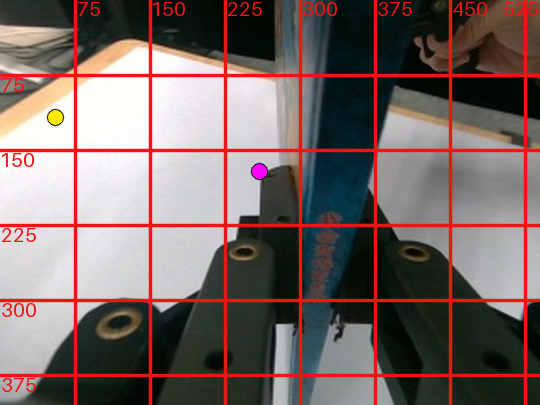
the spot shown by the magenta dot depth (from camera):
34.3 cm
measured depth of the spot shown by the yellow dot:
40.2 cm
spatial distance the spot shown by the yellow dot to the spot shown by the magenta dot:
23.8 cm
